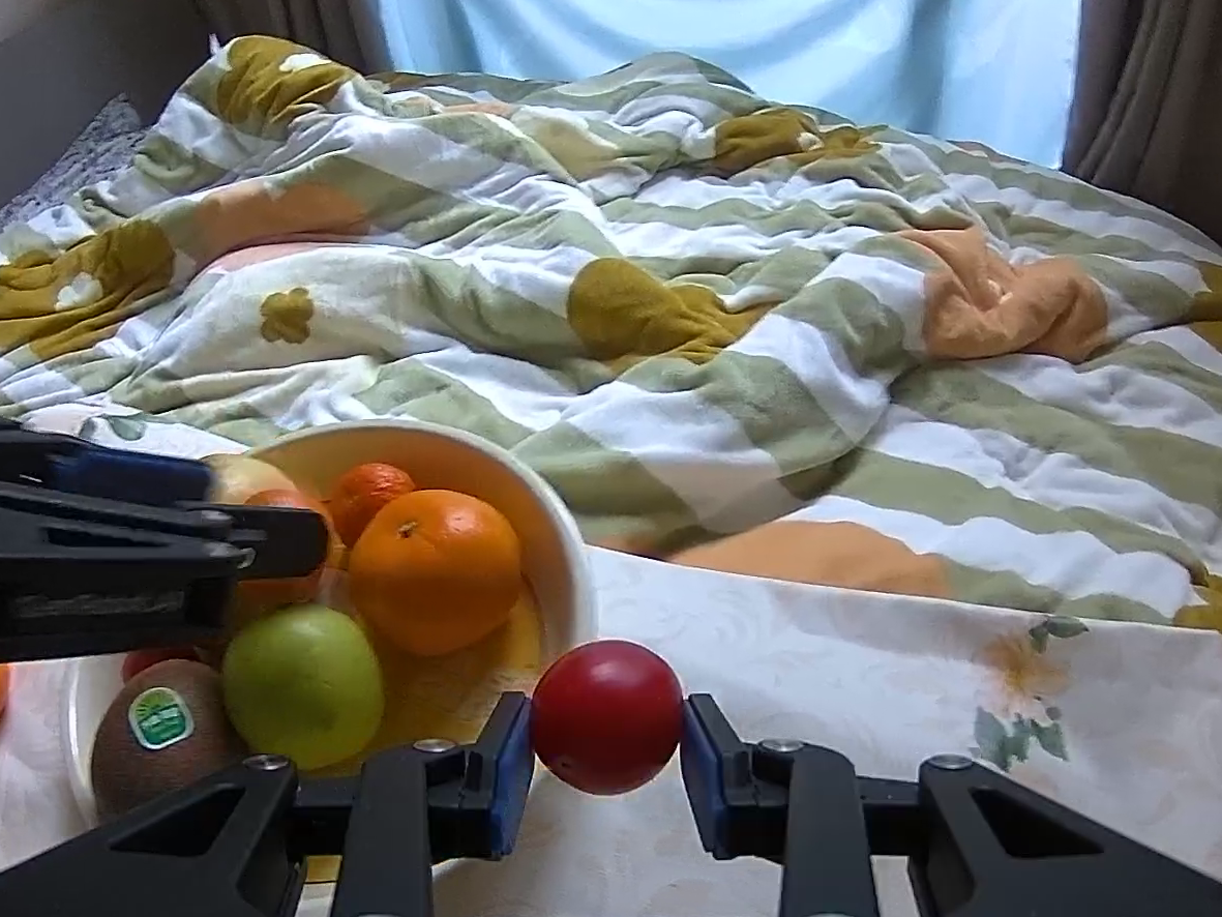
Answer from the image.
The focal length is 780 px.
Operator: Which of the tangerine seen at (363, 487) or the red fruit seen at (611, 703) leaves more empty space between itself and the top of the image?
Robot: The red fruit
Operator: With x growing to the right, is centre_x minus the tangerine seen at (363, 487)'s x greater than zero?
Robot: Yes
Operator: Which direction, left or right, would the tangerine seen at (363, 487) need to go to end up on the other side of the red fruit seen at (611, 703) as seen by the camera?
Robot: Right
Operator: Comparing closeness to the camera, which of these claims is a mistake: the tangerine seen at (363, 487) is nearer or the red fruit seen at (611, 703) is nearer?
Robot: The tangerine is nearer
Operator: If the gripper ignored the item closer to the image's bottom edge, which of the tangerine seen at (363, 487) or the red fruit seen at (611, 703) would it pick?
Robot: The tangerine
